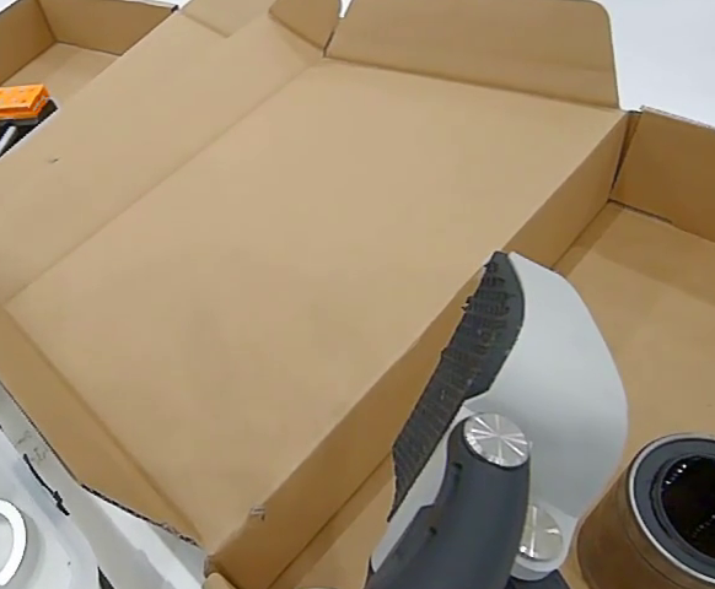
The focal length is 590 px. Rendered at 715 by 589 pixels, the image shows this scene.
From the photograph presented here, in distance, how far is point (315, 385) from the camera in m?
0.266

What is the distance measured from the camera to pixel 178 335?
29.3cm

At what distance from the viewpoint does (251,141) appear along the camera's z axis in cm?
39.6

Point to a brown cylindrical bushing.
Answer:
(697,529)

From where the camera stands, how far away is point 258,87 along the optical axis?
43.6 centimetres

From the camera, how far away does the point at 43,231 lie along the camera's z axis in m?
0.351

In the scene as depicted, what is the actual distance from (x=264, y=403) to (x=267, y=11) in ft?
1.136

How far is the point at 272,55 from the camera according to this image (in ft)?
1.483

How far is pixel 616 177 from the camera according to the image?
1.262 ft

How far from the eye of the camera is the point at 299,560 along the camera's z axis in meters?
0.270

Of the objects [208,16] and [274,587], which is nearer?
[274,587]

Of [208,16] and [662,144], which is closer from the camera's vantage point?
[662,144]

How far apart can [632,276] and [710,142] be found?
77mm

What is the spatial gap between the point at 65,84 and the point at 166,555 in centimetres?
47.7

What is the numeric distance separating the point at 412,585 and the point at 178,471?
198mm

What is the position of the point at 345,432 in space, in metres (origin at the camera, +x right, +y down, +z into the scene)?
(-0.008, 0.059, 0.260)

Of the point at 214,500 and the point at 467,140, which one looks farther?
the point at 467,140

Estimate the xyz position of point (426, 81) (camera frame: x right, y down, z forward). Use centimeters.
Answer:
(4.4, -13.8, 41.0)
